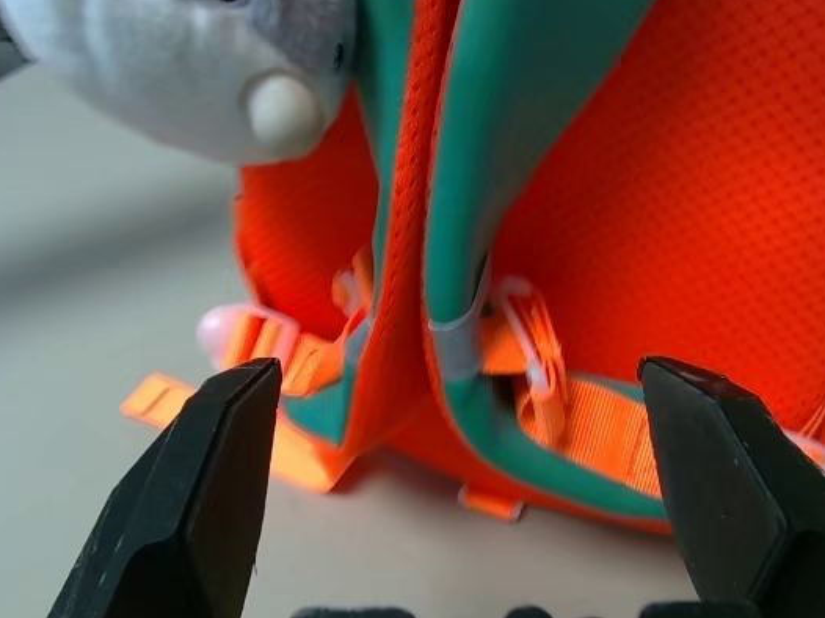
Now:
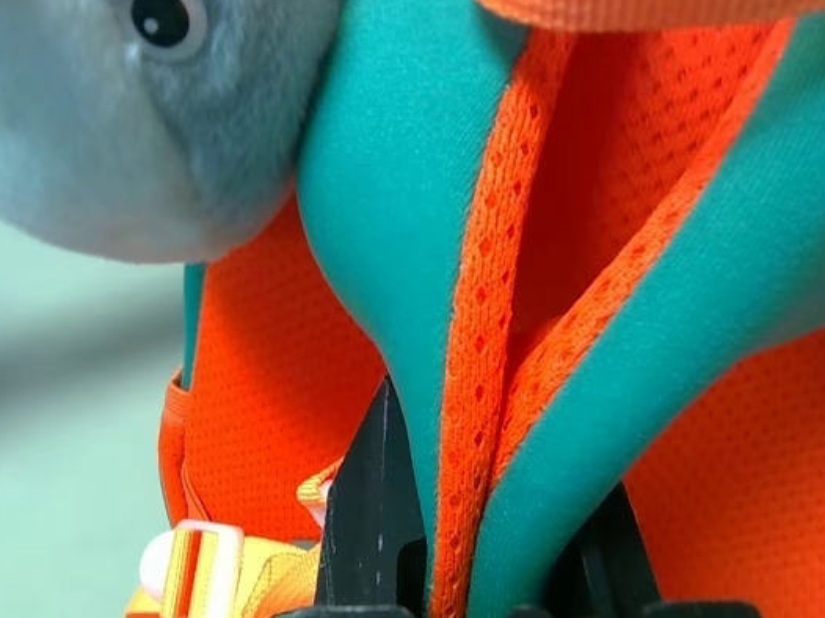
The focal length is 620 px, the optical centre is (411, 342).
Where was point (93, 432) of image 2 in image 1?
[42, 352]
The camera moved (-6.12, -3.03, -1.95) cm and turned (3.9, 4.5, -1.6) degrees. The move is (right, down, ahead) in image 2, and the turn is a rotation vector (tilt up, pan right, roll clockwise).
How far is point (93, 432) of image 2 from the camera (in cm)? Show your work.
In image 1: (42, 352)
Lens distortion: small
With the camera's turn undone = (42, 352) rotated by (-3.9, -4.5, 1.6) degrees = (-29, 384)
Shift in x = -29 - 93 = -122 px
Pixels from centre = -29 - 411 = -440 px
Depth = (focal length · move right - pixels from centre · move ahead) / shift = (620 · (-6.12) - (-440) · (-1.95)) / (-122) = (-3794.4 - 858) / (-122) = -4652.4 / (-122) = 38.1 cm
